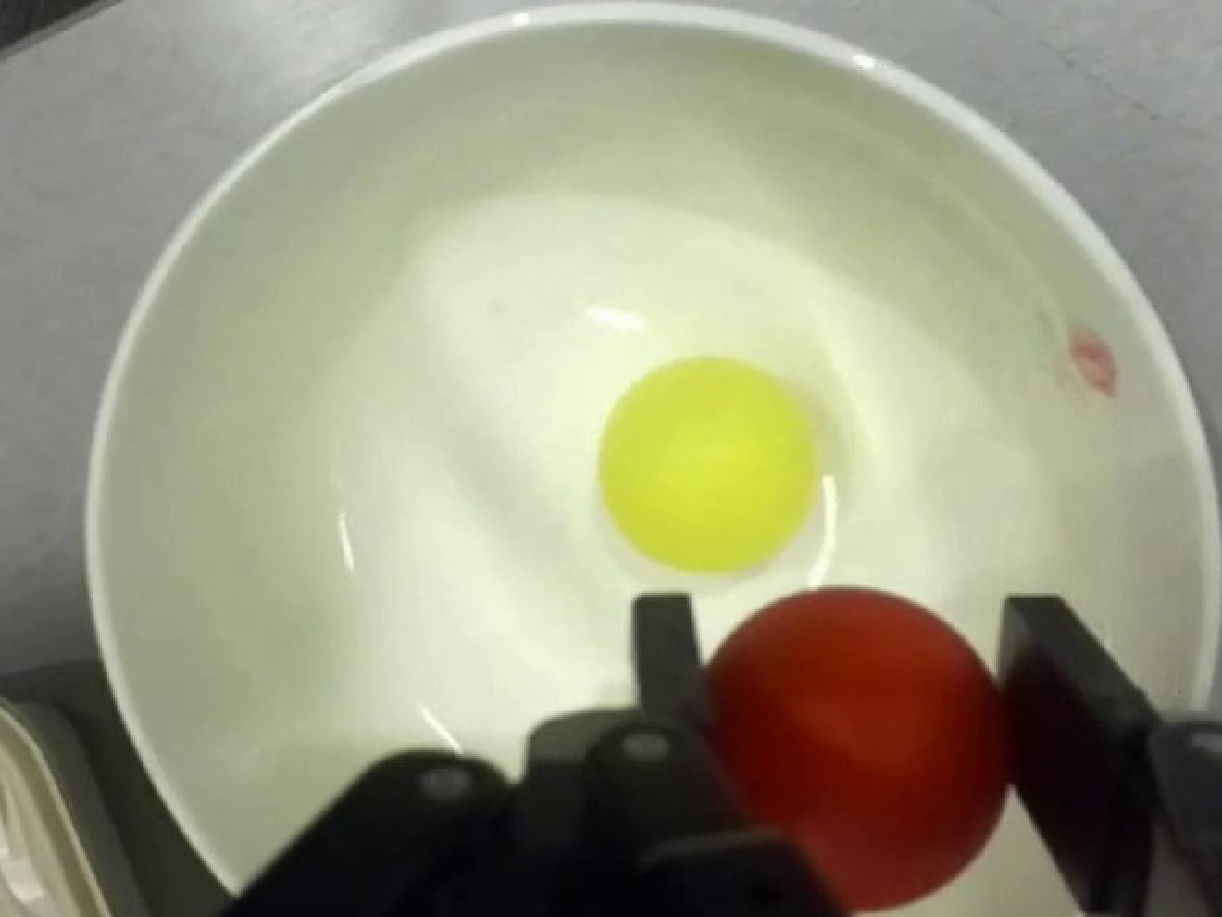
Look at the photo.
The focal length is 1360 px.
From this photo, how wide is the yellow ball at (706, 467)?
41 mm
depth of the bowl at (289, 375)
260 mm
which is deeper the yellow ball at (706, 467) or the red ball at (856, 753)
the yellow ball
